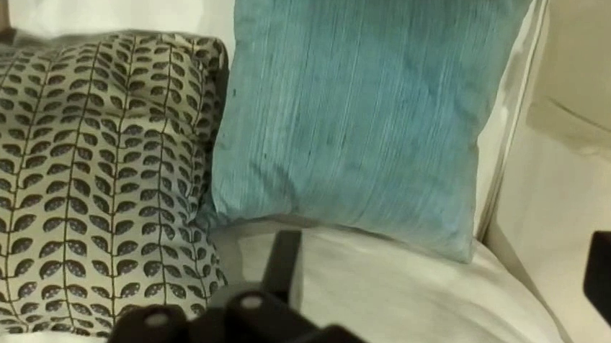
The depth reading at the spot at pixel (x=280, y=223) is 696mm.
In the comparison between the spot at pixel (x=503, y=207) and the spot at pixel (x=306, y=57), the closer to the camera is the spot at pixel (x=306, y=57).
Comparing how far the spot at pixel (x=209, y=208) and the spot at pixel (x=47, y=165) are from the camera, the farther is the spot at pixel (x=209, y=208).
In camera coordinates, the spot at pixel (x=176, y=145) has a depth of 602mm.
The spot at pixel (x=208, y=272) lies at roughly 560mm from the camera.
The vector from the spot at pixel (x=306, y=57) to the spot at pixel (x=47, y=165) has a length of 271mm.
